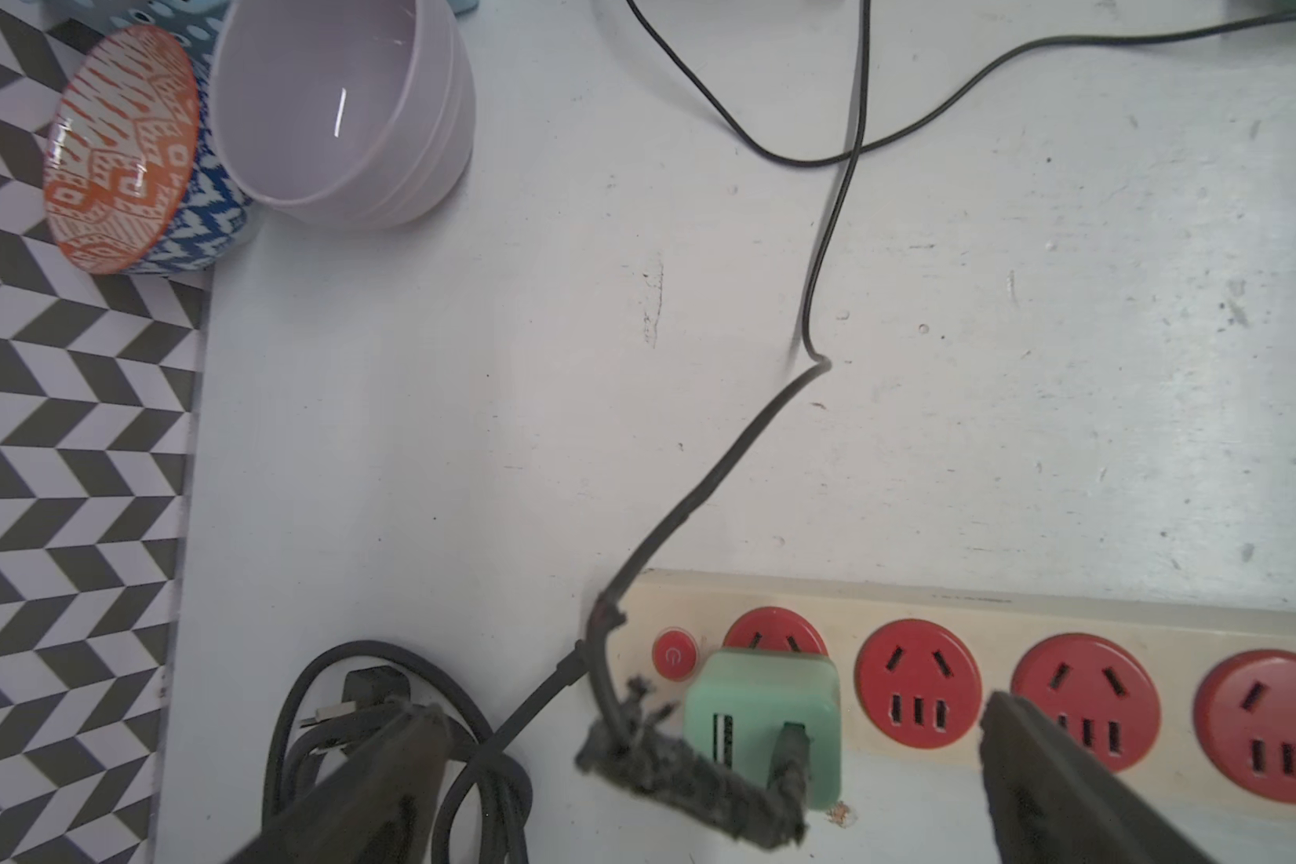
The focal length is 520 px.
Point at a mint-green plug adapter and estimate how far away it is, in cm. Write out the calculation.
Position in the image: (755, 705)
Edge pixels: (683, 720), (841, 735)
Apparent span = sqrt((841 - 683)**2 + (735 - 720)**2) = 159 px
True span ~ 4.0 cm
Depth = focal length * true span / apparent span = 520 * 4.0 / 159 = 13.1 cm
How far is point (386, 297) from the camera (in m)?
0.28
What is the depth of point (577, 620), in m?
0.23
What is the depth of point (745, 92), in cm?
22.3
